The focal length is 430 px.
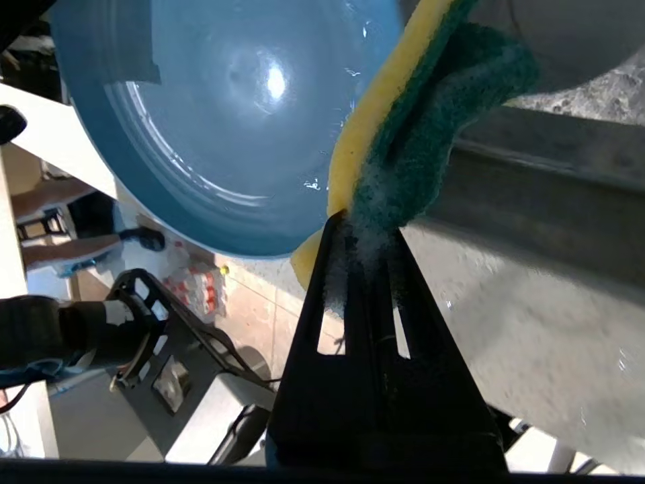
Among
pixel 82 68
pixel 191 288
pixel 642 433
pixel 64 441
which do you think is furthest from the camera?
pixel 191 288

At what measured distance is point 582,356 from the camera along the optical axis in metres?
0.231

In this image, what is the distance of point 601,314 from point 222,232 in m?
0.220

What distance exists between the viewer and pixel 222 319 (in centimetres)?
200.5

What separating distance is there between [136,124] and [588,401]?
321 millimetres

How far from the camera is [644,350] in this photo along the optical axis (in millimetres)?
211

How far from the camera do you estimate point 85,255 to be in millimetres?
2095

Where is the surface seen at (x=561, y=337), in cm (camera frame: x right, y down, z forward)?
(13.1, 5.2, 23.5)

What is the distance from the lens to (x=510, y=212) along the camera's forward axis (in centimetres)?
25.5

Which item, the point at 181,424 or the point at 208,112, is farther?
the point at 181,424

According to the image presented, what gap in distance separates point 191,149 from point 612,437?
0.304m

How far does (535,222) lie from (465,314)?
0.068 metres

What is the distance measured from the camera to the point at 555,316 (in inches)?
9.22

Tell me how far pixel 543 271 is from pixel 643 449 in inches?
4.08

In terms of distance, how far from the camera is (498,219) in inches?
10.03

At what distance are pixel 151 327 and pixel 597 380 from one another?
1.599 ft

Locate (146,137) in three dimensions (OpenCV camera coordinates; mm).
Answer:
(-120, -71, 292)

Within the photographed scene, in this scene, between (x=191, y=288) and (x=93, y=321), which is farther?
(x=191, y=288)

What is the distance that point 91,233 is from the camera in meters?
2.336

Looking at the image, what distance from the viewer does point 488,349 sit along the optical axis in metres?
0.264

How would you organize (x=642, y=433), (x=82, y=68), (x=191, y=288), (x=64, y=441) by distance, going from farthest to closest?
(x=191, y=288), (x=64, y=441), (x=82, y=68), (x=642, y=433)

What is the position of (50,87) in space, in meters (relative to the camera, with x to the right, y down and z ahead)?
(-0.372, -0.211, 0.583)
